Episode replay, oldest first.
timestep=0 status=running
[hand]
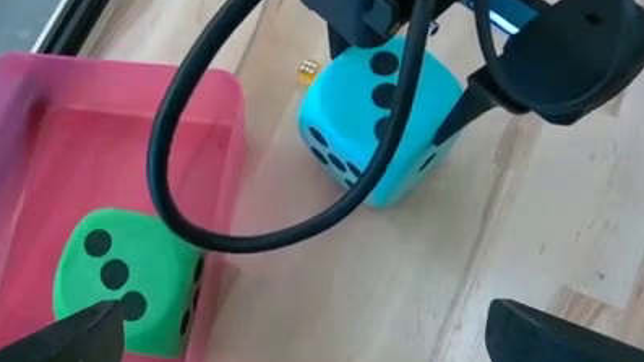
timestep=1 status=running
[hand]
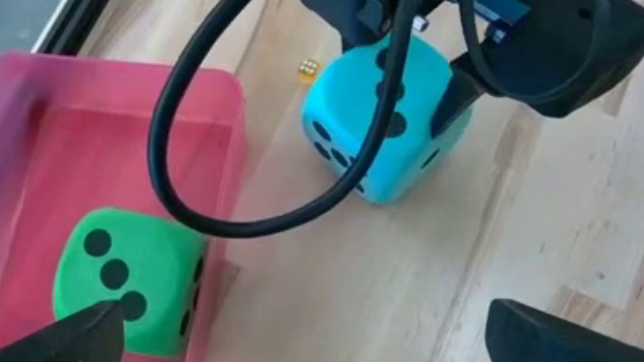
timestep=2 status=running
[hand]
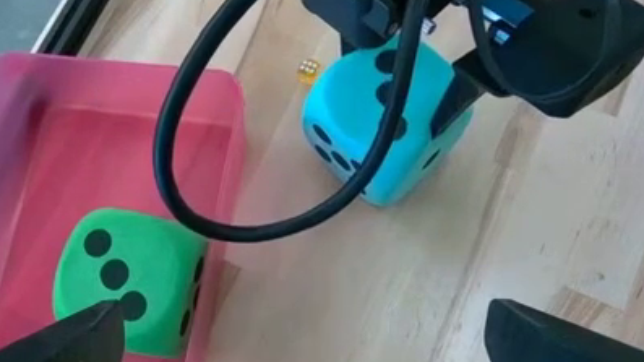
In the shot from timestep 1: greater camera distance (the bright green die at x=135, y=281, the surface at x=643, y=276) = surface at x=643, y=276
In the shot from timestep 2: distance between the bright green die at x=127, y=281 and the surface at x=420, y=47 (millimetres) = 221
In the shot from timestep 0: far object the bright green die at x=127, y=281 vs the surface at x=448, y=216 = surface at x=448, y=216
